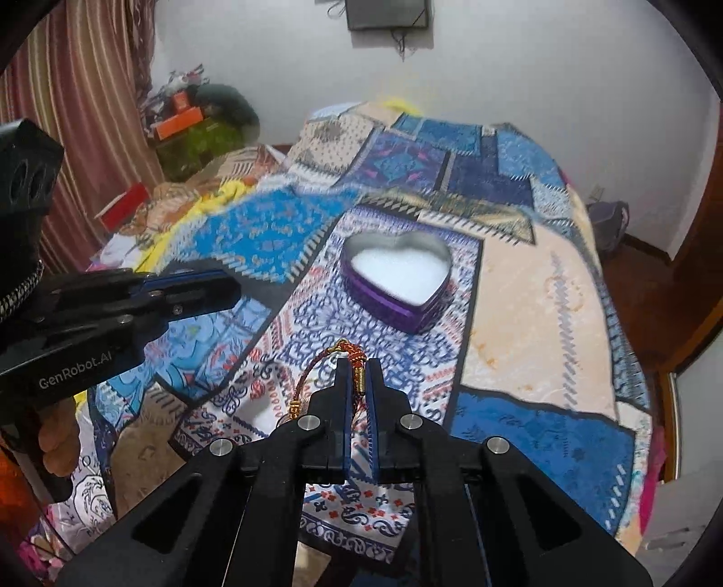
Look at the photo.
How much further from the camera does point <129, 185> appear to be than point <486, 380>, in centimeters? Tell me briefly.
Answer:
104 centimetres farther.
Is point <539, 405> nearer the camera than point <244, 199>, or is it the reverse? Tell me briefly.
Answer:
Point <539, 405> is nearer the lens.
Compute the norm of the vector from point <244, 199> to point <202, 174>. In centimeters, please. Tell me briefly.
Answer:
They're about 76 centimetres apart.
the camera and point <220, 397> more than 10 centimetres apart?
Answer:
Yes.
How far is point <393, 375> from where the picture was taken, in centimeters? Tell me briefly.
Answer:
That's 19 centimetres.
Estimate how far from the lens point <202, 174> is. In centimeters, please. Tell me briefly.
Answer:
I'd say 104 centimetres.
